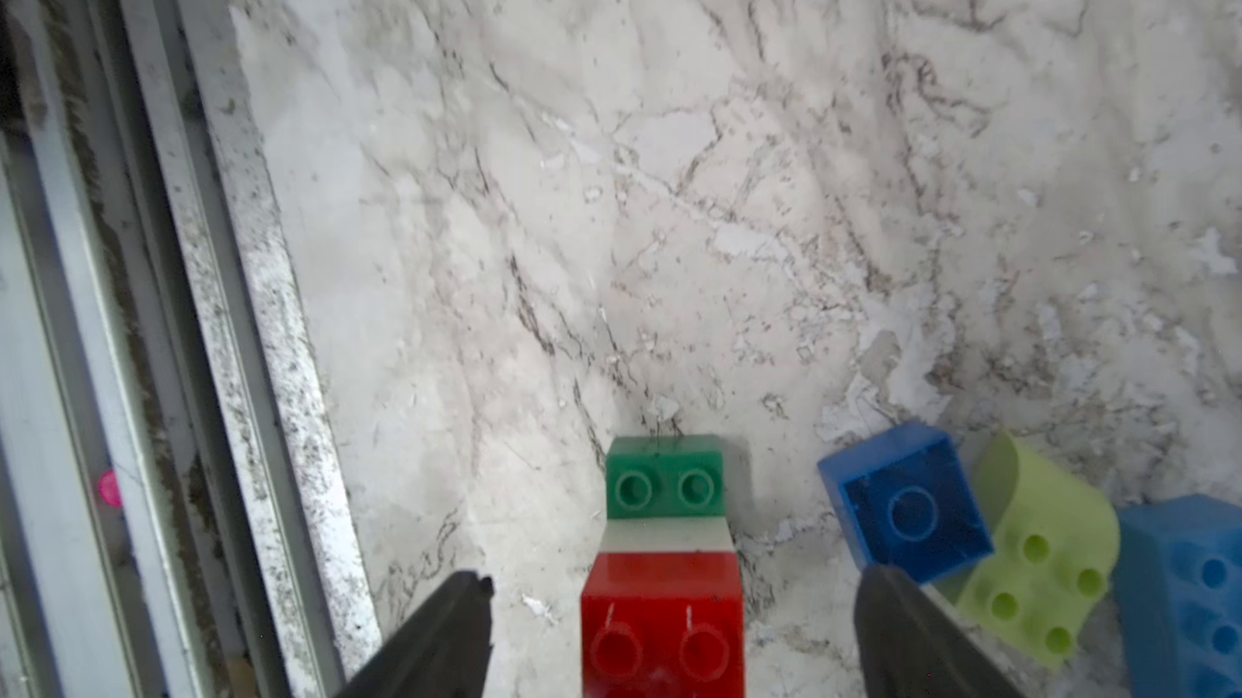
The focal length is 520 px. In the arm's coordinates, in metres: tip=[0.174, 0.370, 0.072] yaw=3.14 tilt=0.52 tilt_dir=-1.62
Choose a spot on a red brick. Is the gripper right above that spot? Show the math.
Red brick: pixel (662, 659)
Spot straight below the gripper: (663, 596)
Offset right in the picture ~ -0.001 m
Offset up in the picture ~ -0.011 m
Picture right, in the arm's axes = (cos(yaw), sin(yaw)) = (cos(3.14), sin(3.14)) = (-1.000, 0.002)
Picture up, in the arm's axes = (-sin(yaw), cos(yaw)) = (-0.002, -1.000)
Move = offset right * picture right + offset up * picture up = -0.001 * (-1.000, 0.002) + (-0.011) * (-0.002, -1.000) = (0.001, 0.011) m
Goal = tip + move = (0.174, 0.370) + (0.001, 0.011) = (0.175, 0.381) m
Distance to move = sqrt(0.001**2 + 0.011**2) = 0.011 m
Lined up (within 0.02 m)? 0.011 < 0.02, so yes
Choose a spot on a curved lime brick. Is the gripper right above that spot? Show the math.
Curved lime brick: pixel (1043, 554)
Spot straight below the gripper: (663, 596)
Offset right in the picture ~ 0.099 m
Offset up in the picture ~ -0.007 m (as if seen from straight overhead; perspective puts the point's pixel above the landing spot)
Picture right, in the arm's axes = (cos(yaw), sin(yaw)) = (cos(3.14), sin(3.14)) = (-1.000, 0.002)
Picture up, in the arm's axes = (-sin(yaw), cos(yaw)) = (-0.002, -1.000)
Move = offset right * picture right + offset up * picture up = 0.099 * (-1.000, 0.002) + (-0.007) * (-0.002, -1.000) = (-0.099, 0.007) m
Goal = tip + move = (0.174, 0.370) + (-0.099, 0.007) = (0.075, 0.377) m
Distance to move = sqrt((-0.099)**2 + 0.007**2) = 0.099 m
Lined up (within 0.02 m)? 0.099 >= 0.02, so no
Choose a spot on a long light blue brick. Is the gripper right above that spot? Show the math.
Long light blue brick: pixel (1218, 636)
Spot straight below the gripper: (663, 596)
Offset right in the picture ~ 0.147 m
Offset up in the picture ~ -0.028 m
Picture right, in the arm's axes = (cos(yaw), sin(yaw)) = (cos(3.14), sin(3.14)) = (-1.000, 0.002)
Picture up, in the arm's axes = (-sin(yaw), cos(yaw)) = (-0.002, -1.000)
Move = offset right * picture right + offset up * picture up = 0.147 * (-1.000, 0.002) + (-0.028) * (-0.002, -1.000) = (-0.147, 0.028) m
Goal = tip + move = (0.174, 0.370) + (-0.147, 0.028) = (0.027, 0.398) m
Distance to move = sqrt((-0.147)**2 + 0.028**2) = 0.150 m
Lined up (within 0.02 m)? 0.150 >= 0.02, so no
